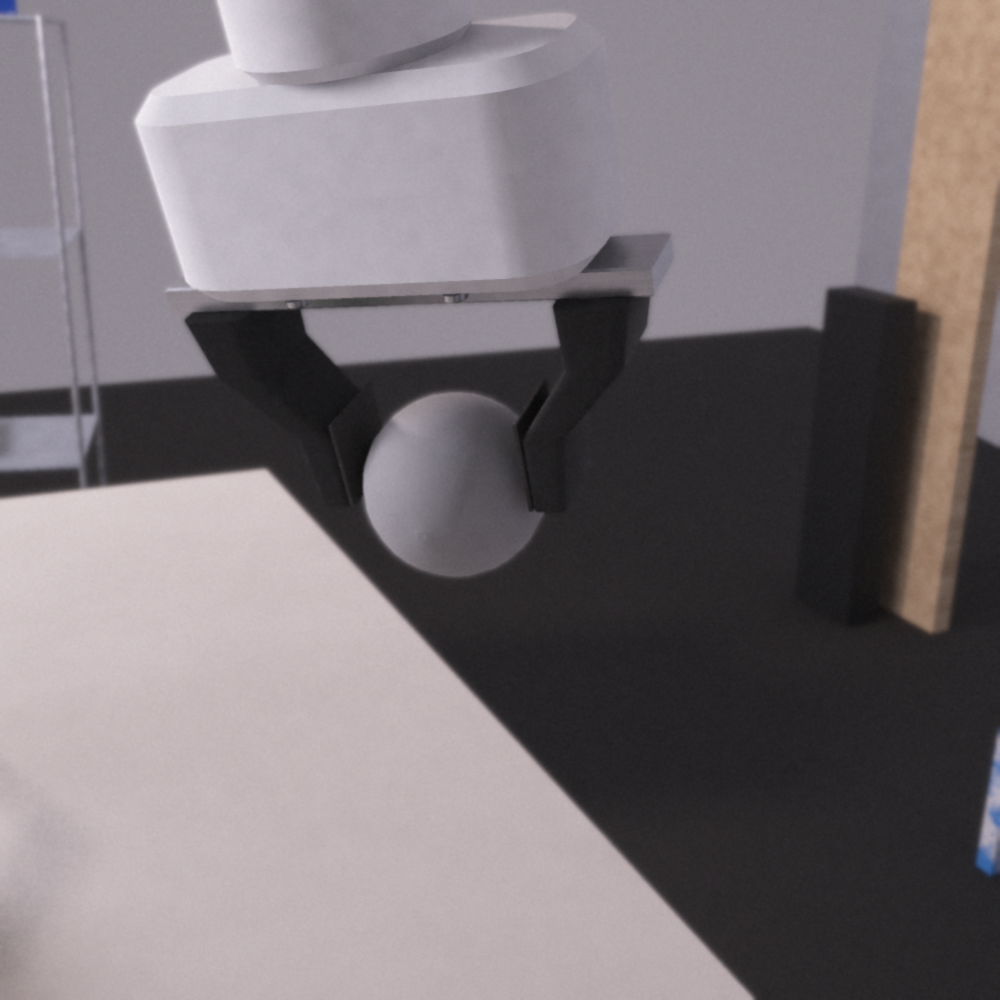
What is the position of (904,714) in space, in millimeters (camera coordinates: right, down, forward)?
(791, 419, 2468)

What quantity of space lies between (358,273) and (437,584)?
2.809 metres

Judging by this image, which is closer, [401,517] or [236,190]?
[236,190]

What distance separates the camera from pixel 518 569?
3.131m

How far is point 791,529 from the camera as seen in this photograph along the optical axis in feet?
11.283

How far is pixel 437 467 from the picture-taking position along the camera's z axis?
0.865ft

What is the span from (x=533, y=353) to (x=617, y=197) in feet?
17.159

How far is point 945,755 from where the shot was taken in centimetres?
232.4

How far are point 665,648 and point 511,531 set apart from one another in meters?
2.500

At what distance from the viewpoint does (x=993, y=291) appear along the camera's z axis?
2577mm

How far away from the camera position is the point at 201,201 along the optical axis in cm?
23.9

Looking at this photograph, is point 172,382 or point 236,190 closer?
point 236,190

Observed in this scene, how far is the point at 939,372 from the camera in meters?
2.698

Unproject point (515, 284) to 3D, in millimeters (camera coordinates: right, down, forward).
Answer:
(3, -39, 229)

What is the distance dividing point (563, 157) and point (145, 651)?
1.507 ft

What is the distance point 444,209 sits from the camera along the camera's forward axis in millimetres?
223
